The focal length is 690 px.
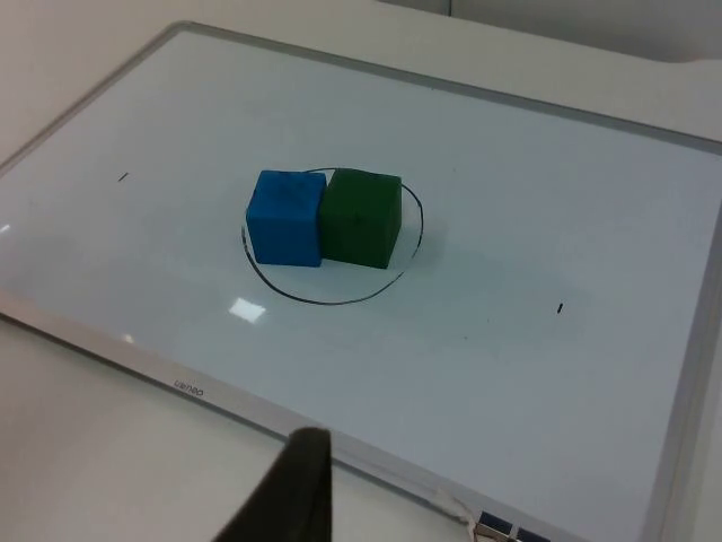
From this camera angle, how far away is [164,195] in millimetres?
569

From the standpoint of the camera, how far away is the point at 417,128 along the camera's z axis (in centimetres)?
60.7

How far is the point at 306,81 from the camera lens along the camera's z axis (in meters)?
0.67

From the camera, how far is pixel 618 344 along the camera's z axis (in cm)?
44.7

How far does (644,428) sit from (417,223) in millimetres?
218

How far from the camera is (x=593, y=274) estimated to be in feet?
1.60

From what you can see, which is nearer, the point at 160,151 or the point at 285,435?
the point at 285,435

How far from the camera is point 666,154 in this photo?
0.56 metres

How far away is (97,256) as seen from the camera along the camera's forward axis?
1.732 feet

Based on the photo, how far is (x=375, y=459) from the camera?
1.325 feet

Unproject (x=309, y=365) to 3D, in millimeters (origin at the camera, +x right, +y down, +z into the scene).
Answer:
(-33, 49, 450)

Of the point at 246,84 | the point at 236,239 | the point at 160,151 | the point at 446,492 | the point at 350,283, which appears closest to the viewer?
the point at 446,492

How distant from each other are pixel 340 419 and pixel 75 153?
1.206 feet

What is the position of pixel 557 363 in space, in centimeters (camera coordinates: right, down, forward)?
(12.6, 4.6, 44.0)

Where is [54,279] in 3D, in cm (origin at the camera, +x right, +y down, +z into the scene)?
(-22.7, -0.8, 51.5)

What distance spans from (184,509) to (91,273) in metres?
0.21

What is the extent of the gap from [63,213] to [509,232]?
35.6 cm

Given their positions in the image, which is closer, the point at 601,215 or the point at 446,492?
the point at 446,492

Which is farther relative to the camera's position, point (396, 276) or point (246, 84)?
point (246, 84)

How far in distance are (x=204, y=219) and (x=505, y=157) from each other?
0.25m

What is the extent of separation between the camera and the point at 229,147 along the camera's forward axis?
60.6 centimetres

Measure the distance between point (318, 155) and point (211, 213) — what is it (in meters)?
0.11

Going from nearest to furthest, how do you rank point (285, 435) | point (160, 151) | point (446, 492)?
point (446, 492)
point (285, 435)
point (160, 151)
